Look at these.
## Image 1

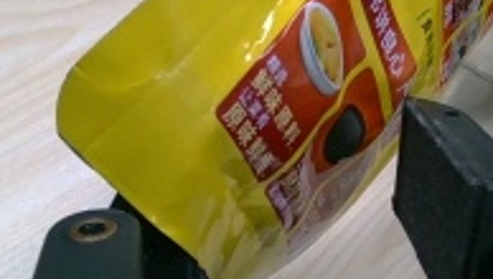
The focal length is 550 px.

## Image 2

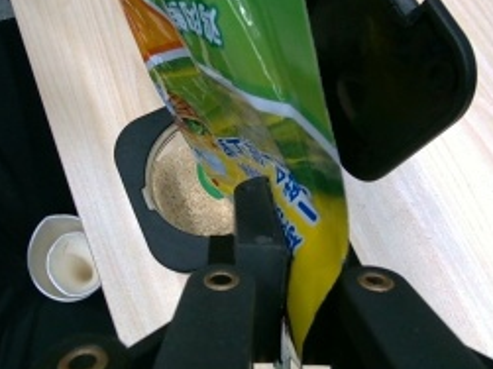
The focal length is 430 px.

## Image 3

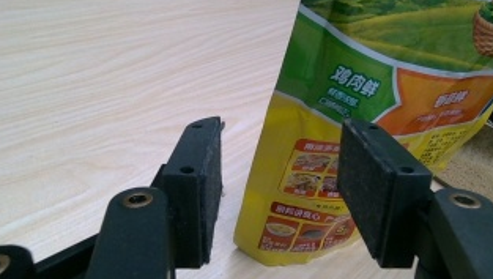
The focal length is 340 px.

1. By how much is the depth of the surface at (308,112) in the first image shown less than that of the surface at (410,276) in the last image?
0.114 m
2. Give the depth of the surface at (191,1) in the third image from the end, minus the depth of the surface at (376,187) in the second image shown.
-0.190 m
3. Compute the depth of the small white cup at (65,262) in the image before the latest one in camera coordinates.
Approx. 0.402 m
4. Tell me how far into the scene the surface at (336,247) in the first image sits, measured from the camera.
Approx. 0.208 m
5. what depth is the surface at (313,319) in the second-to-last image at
Approx. 0.078 m
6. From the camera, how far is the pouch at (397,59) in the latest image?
Approx. 0.122 m
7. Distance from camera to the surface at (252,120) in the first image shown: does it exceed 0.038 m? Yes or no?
Yes
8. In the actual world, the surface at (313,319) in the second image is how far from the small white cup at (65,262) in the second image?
Approx. 0.376 m
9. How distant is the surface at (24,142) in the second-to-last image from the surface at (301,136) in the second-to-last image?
Approx. 0.368 m
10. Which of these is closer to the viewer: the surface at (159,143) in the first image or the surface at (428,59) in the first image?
The surface at (159,143) in the first image
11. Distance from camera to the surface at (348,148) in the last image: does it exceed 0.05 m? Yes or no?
Yes
